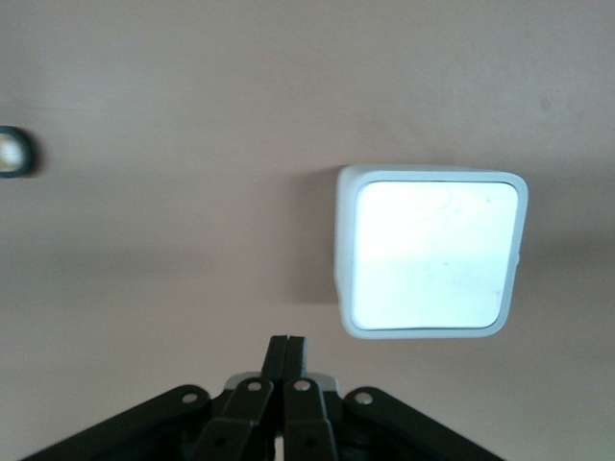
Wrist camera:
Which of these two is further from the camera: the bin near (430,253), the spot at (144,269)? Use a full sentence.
Depth comparison of the bin near (430,253) and the spot at (144,269): the farther is the spot at (144,269).

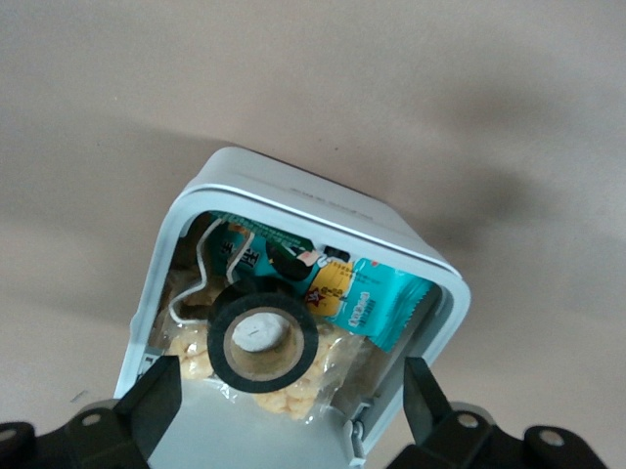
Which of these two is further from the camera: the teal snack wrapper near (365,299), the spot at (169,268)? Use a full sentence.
Depth comparison of the teal snack wrapper near (365,299) and the spot at (169,268): the farther is the teal snack wrapper near (365,299).

